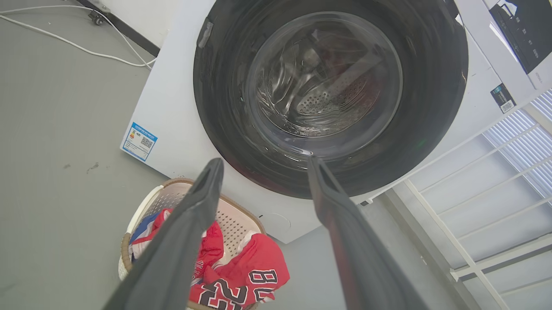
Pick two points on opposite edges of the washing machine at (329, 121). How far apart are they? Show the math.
Actual size ~ 81.6 cm
Edge pixels: (130, 121), (496, 121)
Apparent size = 496 - 130 = 366 px
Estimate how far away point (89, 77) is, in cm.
69.8
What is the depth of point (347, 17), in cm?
35.0
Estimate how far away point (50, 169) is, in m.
0.47
